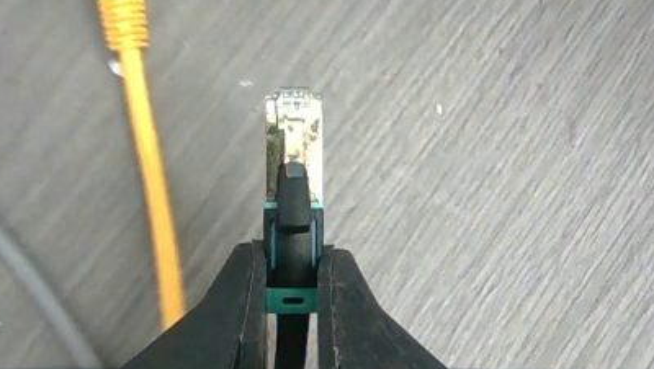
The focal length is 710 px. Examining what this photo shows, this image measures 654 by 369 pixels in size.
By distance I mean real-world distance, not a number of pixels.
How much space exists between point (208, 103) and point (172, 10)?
0.030 meters

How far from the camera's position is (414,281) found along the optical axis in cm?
21.4

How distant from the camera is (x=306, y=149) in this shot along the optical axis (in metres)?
0.138

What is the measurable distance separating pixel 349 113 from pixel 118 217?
0.246ft

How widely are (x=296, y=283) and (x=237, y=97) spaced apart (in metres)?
0.091

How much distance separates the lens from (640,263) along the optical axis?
8.84 inches

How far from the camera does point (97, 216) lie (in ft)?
0.663

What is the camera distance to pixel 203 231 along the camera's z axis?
0.676 feet

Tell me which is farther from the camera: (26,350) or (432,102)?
(432,102)

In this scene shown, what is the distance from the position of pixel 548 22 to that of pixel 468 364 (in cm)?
11.0

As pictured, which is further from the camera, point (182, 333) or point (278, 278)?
point (278, 278)

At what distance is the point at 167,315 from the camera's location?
0.628 feet

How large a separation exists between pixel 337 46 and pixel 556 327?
10.9 centimetres

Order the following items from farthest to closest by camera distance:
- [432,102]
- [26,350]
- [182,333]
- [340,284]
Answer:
[432,102] → [26,350] → [340,284] → [182,333]

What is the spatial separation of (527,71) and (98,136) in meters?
0.133

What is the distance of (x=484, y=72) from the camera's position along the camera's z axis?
0.222 m

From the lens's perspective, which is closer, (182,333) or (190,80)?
(182,333)

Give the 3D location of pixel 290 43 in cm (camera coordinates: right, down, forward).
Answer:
(-1.1, -4.3, 21.4)

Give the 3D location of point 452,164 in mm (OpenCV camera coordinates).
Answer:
(38, -6, 218)

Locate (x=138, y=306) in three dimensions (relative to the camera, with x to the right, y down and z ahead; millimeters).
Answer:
(-55, 35, 202)

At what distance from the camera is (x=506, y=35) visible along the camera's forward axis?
0.224 metres

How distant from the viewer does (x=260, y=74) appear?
8.36 inches

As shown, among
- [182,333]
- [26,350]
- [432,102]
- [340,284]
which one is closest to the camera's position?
[182,333]
